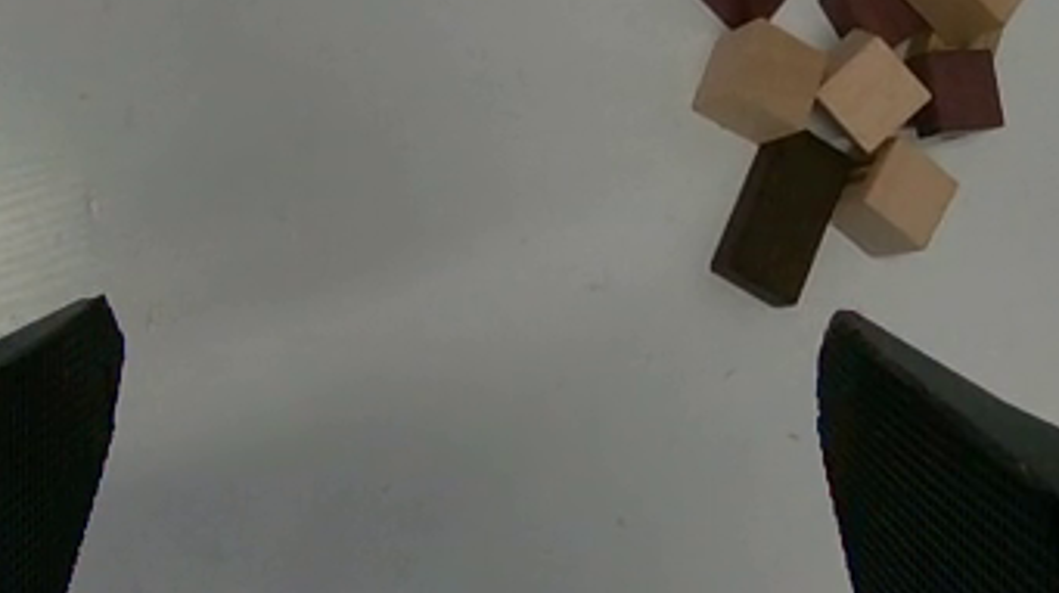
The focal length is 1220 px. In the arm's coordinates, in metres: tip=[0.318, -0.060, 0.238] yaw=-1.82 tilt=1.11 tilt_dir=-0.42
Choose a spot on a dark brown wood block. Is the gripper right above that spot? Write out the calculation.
Dark brown wood block: pixel (799, 175)
Spot straight below the gripper: (237, 381)
Offset right in the picture ≈ 0.186 m
Offset up in the picture ≈ 0.075 m
Picture right, in the arm's axes = (cos(yaw), sin(yaw)) = (cos(-1.82), sin(-1.82)) = (-0.247, -0.969)
Picture up, in the arm's axes = (-sin(yaw), cos(yaw)) = (0.969, -0.247)
Move = offset right × picture right + offset up × picture up = 0.186 × (-0.247, -0.969) + 0.075 × (0.969, -0.247) = (0.027, -0.199) m
Target = tip + move = (0.318, -0.060) + (0.027, -0.199) = (0.345, -0.259) m
Length of the move = √(0.027² + (-0.199)²) = 0.201 m
Lined up (within 0.02 m)? 0.201 ≥ 0.02, so no
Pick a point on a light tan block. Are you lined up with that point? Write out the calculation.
Light tan block: pixel (765, 72)
Spot straight below the gripper: (237, 381)
Offset right in the picture ≈ 0.165 m
Offset up in the picture ≈ 0.106 m
Picture right, in the arm's axes = (cos(yaw), sin(yaw)) = (cos(-1.82), sin(-1.82)) = (-0.247, -0.969)
Picture up, in the arm's axes = (-sin(yaw), cos(yaw)) = (0.969, -0.247)
Move = offset right × picture right + offset up × picture up = 0.165 × (-0.247, -0.969) + 0.106 × (0.969, -0.247) = (0.062, -0.186) m
Target = tip + move = (0.318, -0.060) + (0.062, -0.186) = (0.380, -0.246) m
Length of the move = √(0.062² + (-0.186)²) = 0.196 m
Lined up (within 0.02 m)? 0.196 ≥ 0.02, so no
